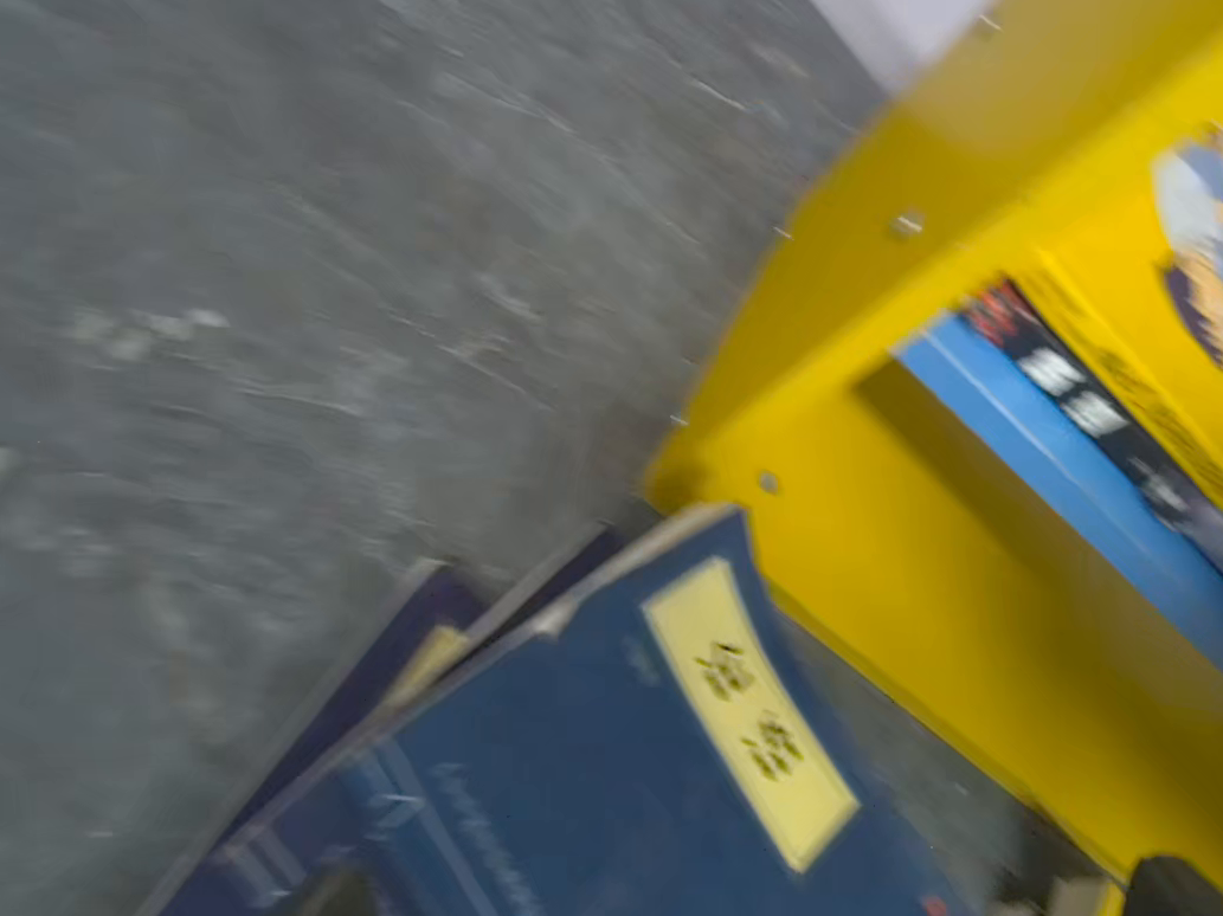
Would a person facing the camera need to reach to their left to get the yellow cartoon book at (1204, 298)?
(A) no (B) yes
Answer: (B)
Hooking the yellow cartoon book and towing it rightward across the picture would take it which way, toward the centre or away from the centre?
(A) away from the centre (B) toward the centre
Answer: (A)
